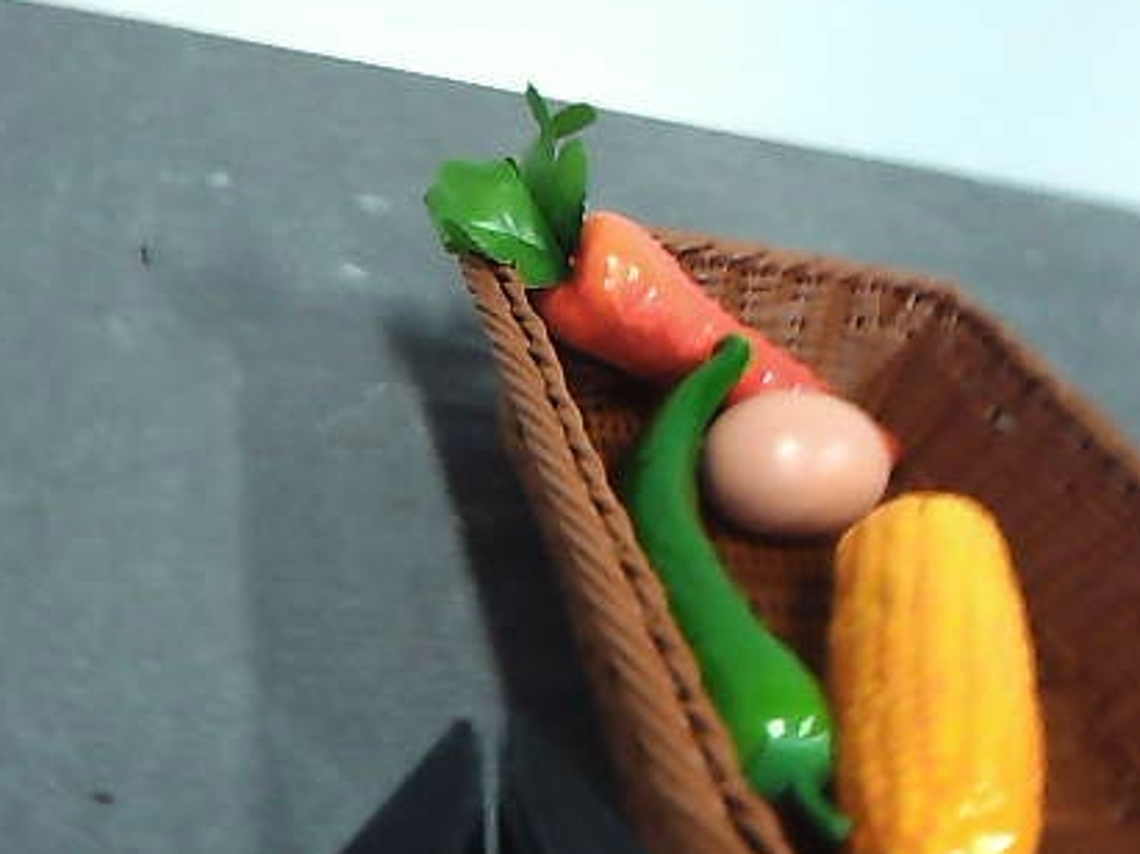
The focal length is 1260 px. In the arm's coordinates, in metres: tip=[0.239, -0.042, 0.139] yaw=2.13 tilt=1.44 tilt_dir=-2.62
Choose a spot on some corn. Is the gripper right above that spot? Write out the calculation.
Corn: at (936, 722)
Going straight down, the gripper lands: below the image
Error right in the image ≈ 0.115 m
Error up in the image ≈ 0.113 m
Image right, in the arm's axes = (cos(yaw), sin(yaw)) = (cos(2.13), sin(2.13)) = (-0.531, 0.848)
Image up, in the arm's axes = (-sin(yaw), cos(yaw)) = (-0.848, -0.531)
Move = error right × image right + error up × image up = 0.115 × (-0.531, 0.848) + 0.113 × (-0.848, -0.531) = (-0.157, 0.038) m
Goal = tip + move = (0.239, -0.042) + (-0.157, 0.038) = (0.082, -0.004) m
Distance to move = √((-0.157)² + 0.038²) = 0.162 m
Lined up (within 0.02 m)? 0.162 ≥ 0.02, so no
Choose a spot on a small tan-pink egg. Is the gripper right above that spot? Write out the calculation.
Small tan-pink egg: at (797, 464)
Going straight down, the gripper lands: below the image
Error right in the image ≈ 0.110 m
Error up in the image ≈ 0.226 m
Image right, in the arm's axes = (cos(yaw), sin(yaw)) = (cos(2.13), sin(2.13)) = (-0.531, 0.848)
Image up, in the arm's axes = (-sin(yaw), cos(yaw)) = (-0.848, -0.531)
Move = error right × image right + error up × image up = 0.110 × (-0.531, 0.848) + 0.226 × (-0.848, -0.531) = (-0.250, -0.027) m
Goal = tip + move = (0.239, -0.042) + (-0.250, -0.027) = (-0.011, -0.069) m
Distance to move = √((-0.250)² + (-0.027)²) = 0.251 m
Lined up (within 0.02 m)? 0.251 ≥ 0.02, so no
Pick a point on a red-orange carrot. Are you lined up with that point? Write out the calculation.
Red-orange carrot: at (653, 303)
Going straight down, the gripper lands: below the image
Error right in the image ≈ 0.062 m
Error up in the image ≈ 0.263 m
Image right, in the arm's axes = (cos(yaw), sin(yaw)) = (cos(2.13), sin(2.13)) = (-0.531, 0.848)
Image up, in the arm's axes = (-sin(yaw), cos(yaw)) = (-0.848, -0.531)
Move = error right × image right + error up × image up = 0.062 × (-0.531, 0.848) + 0.263 × (-0.848, -0.531) = (-0.256, -0.087) m
Goal = tip + move = (0.239, -0.042) + (-0.256, -0.087) = (-0.017, -0.129) m
Distance to move = √((-0.256)² + (-0.087)²) = 0.270 m
Lined up (within 0.02 m)? 0.270 ≥ 0.02, so no
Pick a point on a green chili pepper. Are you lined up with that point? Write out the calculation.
Green chili pepper: at (705, 589)
Going straight down, the gripper lands: below the image
Error right in the image ≈ 0.071 m
Error up in the image ≈ 0.154 m
Image right, in the arm's axes = (cos(yaw), sin(yaw)) = (cos(2.13), sin(2.13)) = (-0.531, 0.848)
Image up, in the arm's axes = (-sin(yaw), cos(yaw)) = (-0.848, -0.531)
Move = error right × image right + error up × image up = 0.071 × (-0.531, 0.848) + 0.154 × (-0.848, -0.531) = (-0.168, -0.022) m
Goal = tip + move = (0.239, -0.042) + (-0.168, -0.022) = (0.071, -0.064) m
Distance to move = √((-0.168)² + (-0.022)²) = 0.169 m
Lined up (within 0.02 m)? 0.169 ≥ 0.02, so no
